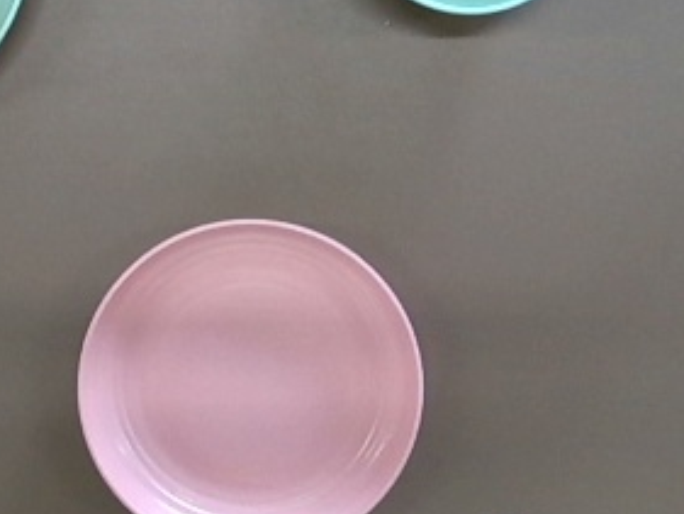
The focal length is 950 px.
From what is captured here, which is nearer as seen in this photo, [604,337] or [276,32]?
[276,32]

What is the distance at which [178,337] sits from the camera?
1.849 feet

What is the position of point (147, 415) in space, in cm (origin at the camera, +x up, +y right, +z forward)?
(-9.4, -11.8, 56.8)

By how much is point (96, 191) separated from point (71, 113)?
48 millimetres

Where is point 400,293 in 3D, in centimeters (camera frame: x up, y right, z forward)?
(-2.1, 3.4, 57.1)

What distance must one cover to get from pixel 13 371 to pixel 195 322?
114 mm

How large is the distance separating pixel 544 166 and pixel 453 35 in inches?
3.71

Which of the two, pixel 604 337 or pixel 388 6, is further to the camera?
pixel 604 337

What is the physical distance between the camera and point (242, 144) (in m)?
0.552

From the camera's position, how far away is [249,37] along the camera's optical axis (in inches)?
21.42

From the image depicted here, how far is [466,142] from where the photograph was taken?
0.562 metres

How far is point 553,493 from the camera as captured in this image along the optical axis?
0.594m

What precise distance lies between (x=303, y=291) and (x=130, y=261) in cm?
10.4

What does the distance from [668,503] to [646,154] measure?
0.694ft

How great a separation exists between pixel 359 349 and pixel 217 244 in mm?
104

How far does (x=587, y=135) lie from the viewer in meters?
0.566

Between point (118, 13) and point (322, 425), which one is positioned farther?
point (322, 425)

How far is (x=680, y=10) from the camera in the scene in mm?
560

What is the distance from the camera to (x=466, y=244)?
57.0cm

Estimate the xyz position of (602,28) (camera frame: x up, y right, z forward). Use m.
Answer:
(0.135, 0.152, 0.559)

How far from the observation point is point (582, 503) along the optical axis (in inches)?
23.44
